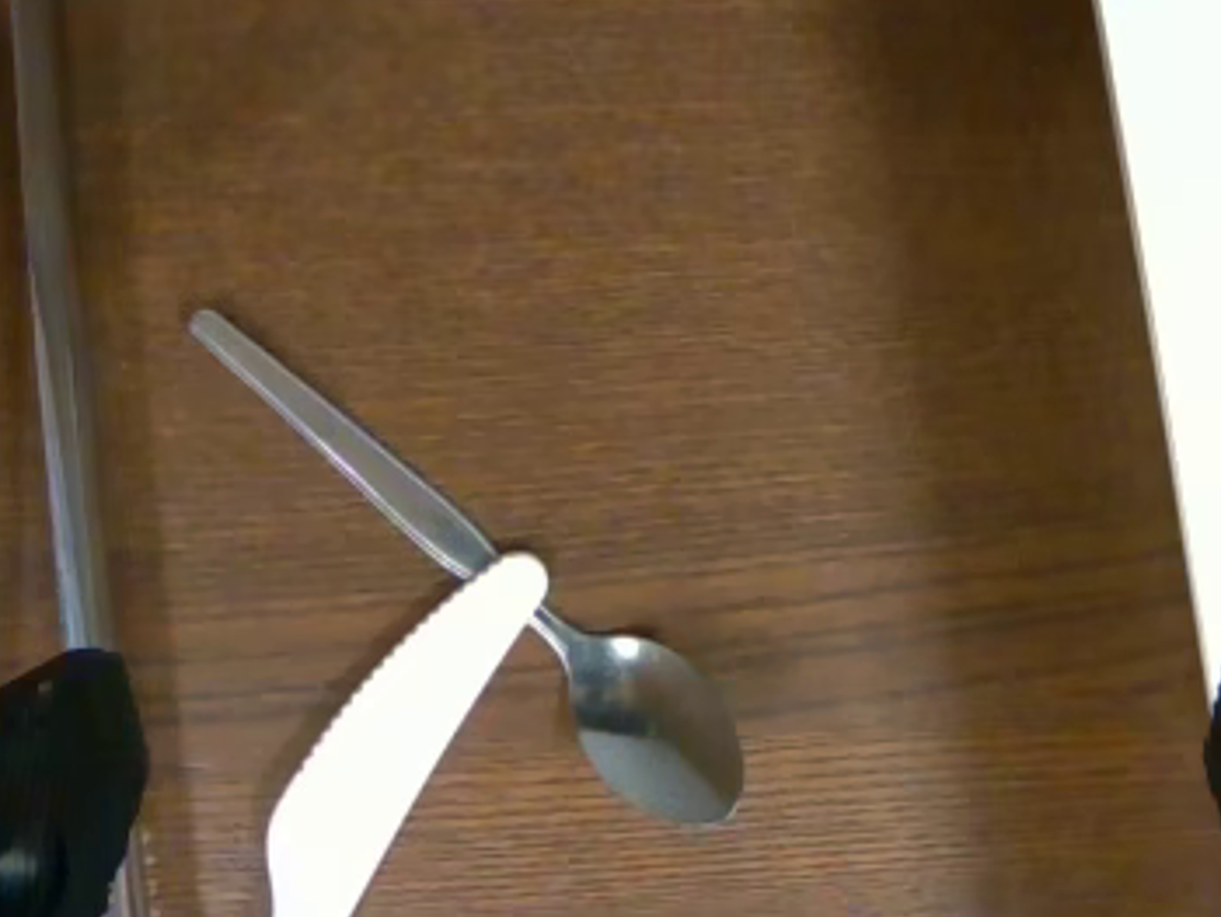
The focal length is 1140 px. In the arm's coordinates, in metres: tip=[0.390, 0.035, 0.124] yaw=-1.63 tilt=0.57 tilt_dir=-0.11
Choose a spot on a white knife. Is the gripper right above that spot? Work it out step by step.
White knife: at (350, 793)
Where the gripper would land: (655, 553)
Error right in the image ≈ -0.058 m
Error up in the image ≈ -0.046 m
Image right, in the arm's axes = (cos(yaw), sin(yaw)) = (cos(-1.63), sin(-1.63)) = (-0.059, -0.998)
Image up, in the arm's axes = (-sin(yaw), cos(yaw)) = (0.998, -0.059)
Move = error right · image right + error up · image up = -0.058 · (-0.059, -0.998) + (-0.046) · (0.998, -0.059) = (-0.042, 0.061) m
Target = tip + move = (0.390, 0.035) + (-0.042, 0.061) = (0.348, 0.096) m
Length of the move = √((-0.042)² + 0.061²) = 0.074 m
Lined up (within 0.02 m)? 0.074 ≥ 0.02, so no
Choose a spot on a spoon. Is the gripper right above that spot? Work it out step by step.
Spoon: at (661, 740)
Where the gripper would land: (655, 553)
Error right in the image ≈ 0.001 m
Error up in the image ≈ -0.033 m
Image right, in the arm's axes = (cos(yaw), sin(yaw)) = (cos(-1.63), sin(-1.63)) = (-0.059, -0.998)
Image up, in the arm's axes = (-sin(yaw), cos(yaw)) = (0.998, -0.059)
Move = error right · image right + error up · image up = 0.001 · (-0.059, -0.998) + (-0.033) · (0.998, -0.059) = (-0.033, 0.001) m
Target = tip + move = (0.390, 0.035) + (-0.033, 0.001) = (0.357, 0.036) m
Length of the move = √((-0.033)² + 0.001²) = 0.033 m
Lined up (within 0.02 m)? 0.033 ≥ 0.02, so no
